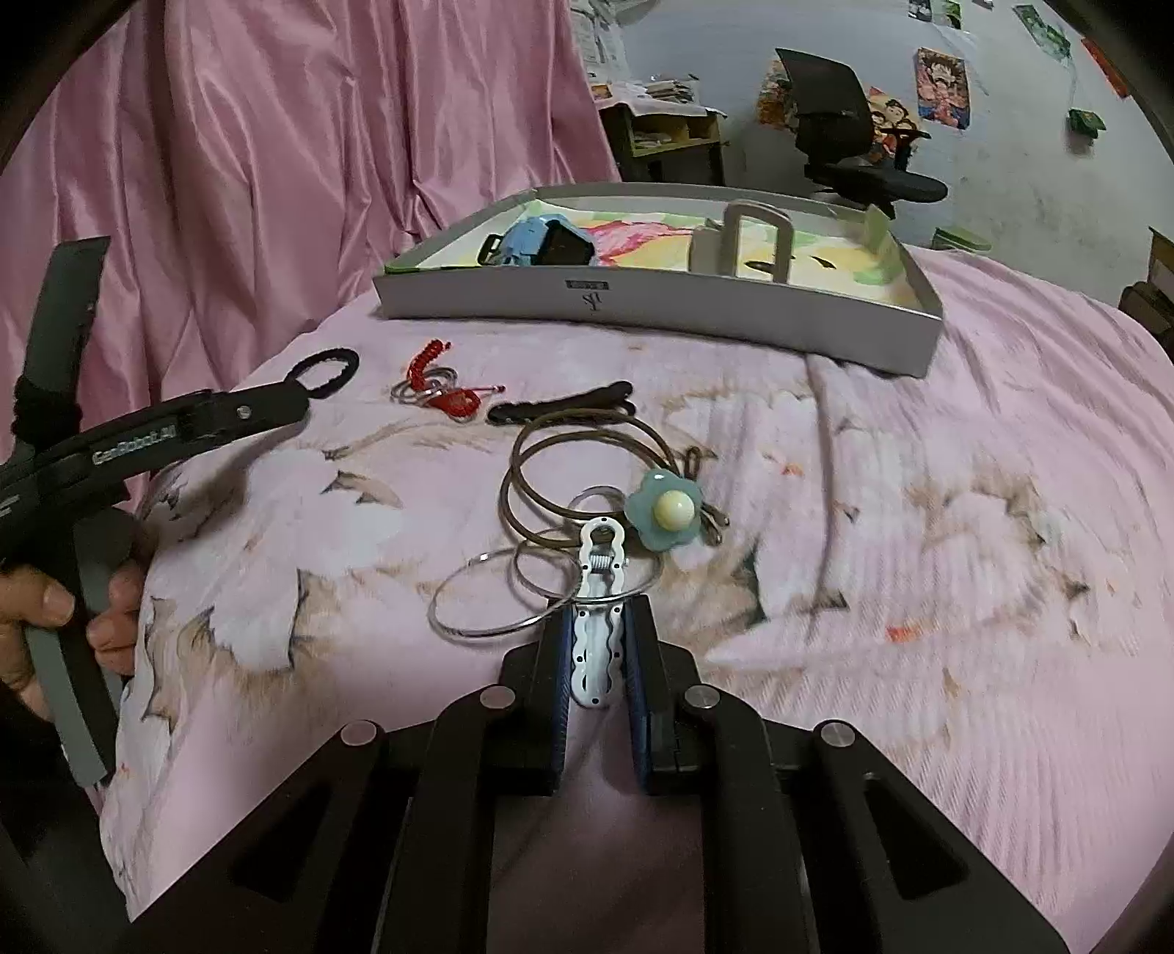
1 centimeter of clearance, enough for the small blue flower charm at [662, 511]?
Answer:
Nope.
